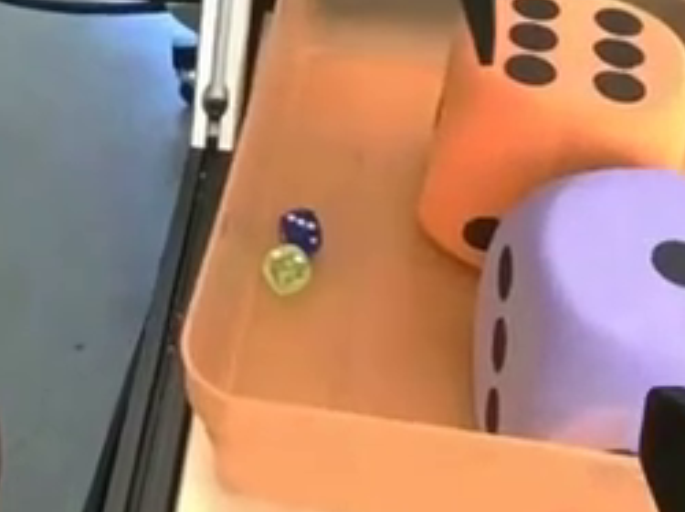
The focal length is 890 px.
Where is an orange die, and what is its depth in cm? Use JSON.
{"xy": [563, 99], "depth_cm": 28.0}
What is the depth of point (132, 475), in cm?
28.2
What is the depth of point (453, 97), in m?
0.306
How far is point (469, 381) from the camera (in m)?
0.308
